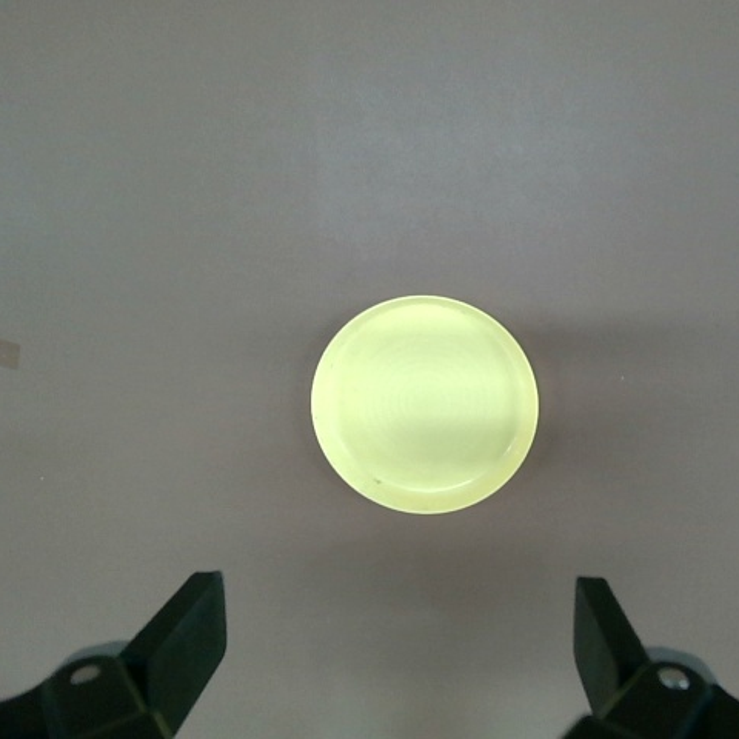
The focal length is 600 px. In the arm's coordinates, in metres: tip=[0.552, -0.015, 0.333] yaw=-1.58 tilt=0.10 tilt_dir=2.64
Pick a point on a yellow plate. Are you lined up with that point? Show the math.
Yellow plate: at (425, 401)
Spot straight below the gripper: (445, 363)
Gap right in the image ≈ -0.017 m
Gap up in the image ≈ -0.032 m
Image right, in the arm's axes = (cos(yaw), sin(yaw)) = (cos(-1.58), sin(-1.58)) = (-0.009, -1.000)
Image up, in the arm's axes = (-sin(yaw), cos(yaw)) = (1.000, -0.009)
Move = gap right × image right + gap up × image up = -0.017 × (-0.009, -1.000) + (-0.032) × (1.000, -0.009) = (-0.032, 0.017) m
New position = tip + move = (0.552, -0.015) + (-0.032, 0.017) = (0.520, 0.002) m
Distance to move = √((-0.032)² + 0.017²) = 0.036 m
Lined up (within 0.02 m)? 0.036 ≥ 0.02, so no
